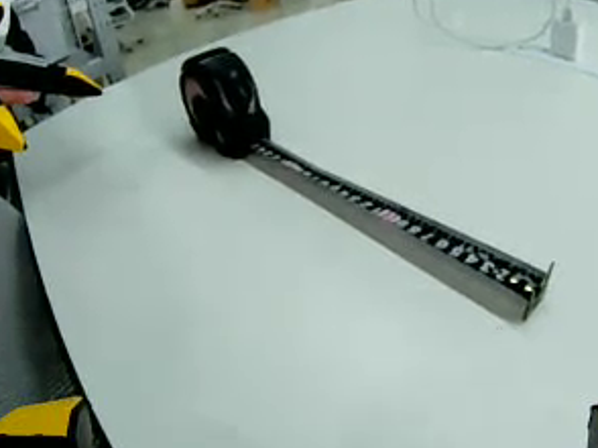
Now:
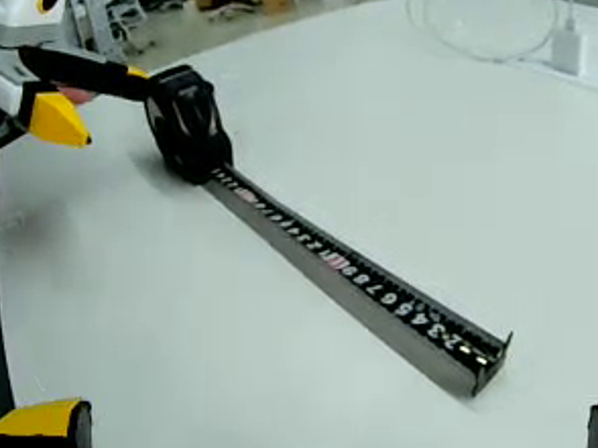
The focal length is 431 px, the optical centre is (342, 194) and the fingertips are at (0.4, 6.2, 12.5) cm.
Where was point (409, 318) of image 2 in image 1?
[461, 258]
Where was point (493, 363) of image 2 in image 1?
[538, 291]
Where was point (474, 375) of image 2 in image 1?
[525, 301]
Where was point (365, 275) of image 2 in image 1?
[416, 227]
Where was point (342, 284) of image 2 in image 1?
[397, 235]
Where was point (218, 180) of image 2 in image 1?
[259, 154]
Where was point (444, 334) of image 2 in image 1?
[494, 269]
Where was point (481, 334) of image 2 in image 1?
[526, 267]
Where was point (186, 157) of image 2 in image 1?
[226, 134]
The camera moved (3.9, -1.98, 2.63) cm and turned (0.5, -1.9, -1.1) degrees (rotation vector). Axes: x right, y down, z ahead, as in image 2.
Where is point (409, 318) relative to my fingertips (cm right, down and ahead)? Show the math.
Match in image 1: (461, 258)
Lens distortion: small
Corrected for the turn = (461, 258) rotated by (-0.5, 1.9, 1.1) degrees = (475, 265)
Parallax in x = 475 − 409 = 66 px
Pixels from centre = 475 − 342 = 133 px
Depth = (focal length × move right − pixels from centre × move ahead) / parallax = (431 × 3.9 − 133 × 2.63) / 66 = (1680.9 − 349.79) / 66 = 1331.11 / 66 = 20.2 cm
Right of the camera ≈ 3.3 cm
Down from the camera ≈ 6.0 cm
Offset = (right, down, depth) − fingertips = (3.3, 6.0, 20.2) − (0.4, 6.2, 12.5) = (2.9, -0.2, 7.7) cm
Between the fingers? no
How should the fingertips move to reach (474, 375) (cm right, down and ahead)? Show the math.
Match in image 1: (525, 301)
Lens distortion: too large to triangulate
Depth ≈ 16.2 cm
Right of the camera ≈ 5.5 cm
Down from the camera ≈ 7.5 cm
Offset = (right, down, depth) − fingertips = (5.5, 7.5, 16.2) − (0.4, 6.2, 12.5) = (5.1, 1.3, 3.7) cm
Between the fingers? no
